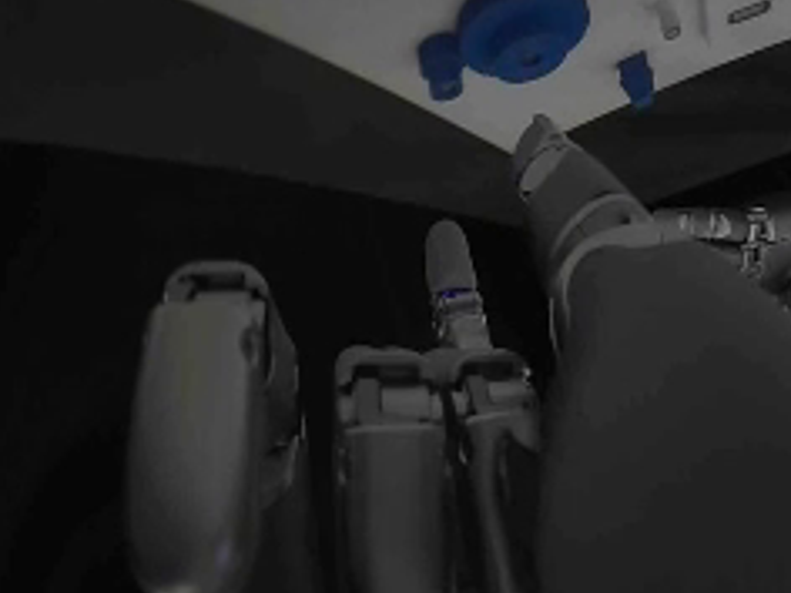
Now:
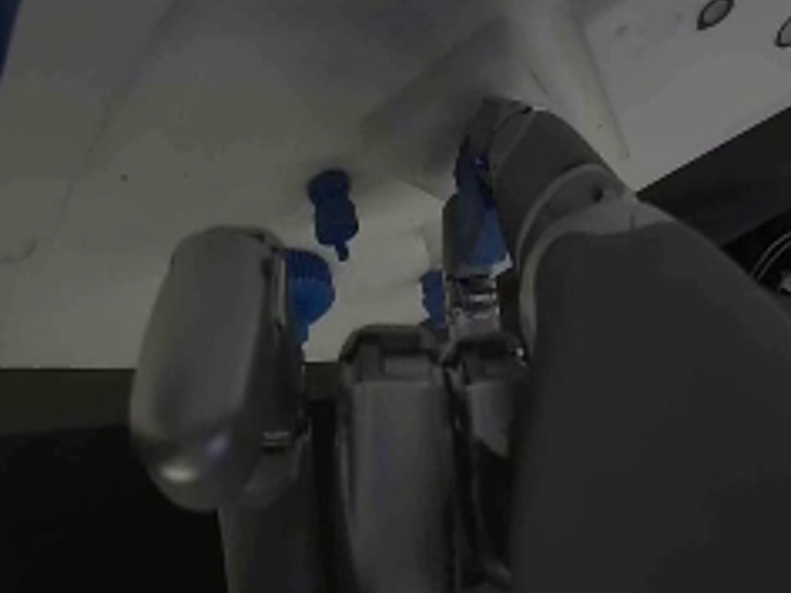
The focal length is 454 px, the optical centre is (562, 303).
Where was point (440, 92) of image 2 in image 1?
out of view
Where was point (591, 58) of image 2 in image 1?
out of view
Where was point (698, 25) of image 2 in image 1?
out of view
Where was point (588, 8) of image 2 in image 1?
out of view
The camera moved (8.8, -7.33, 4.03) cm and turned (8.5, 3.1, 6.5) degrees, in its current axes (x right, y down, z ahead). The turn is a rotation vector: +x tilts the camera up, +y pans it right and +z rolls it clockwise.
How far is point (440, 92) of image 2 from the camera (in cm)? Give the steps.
Match in image 1: out of view, so can't triangulate
Depth ≈ 11.7 cm
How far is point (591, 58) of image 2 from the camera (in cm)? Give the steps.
Match in image 1: out of view, so can't triangulate
Depth ≈ 13.1 cm
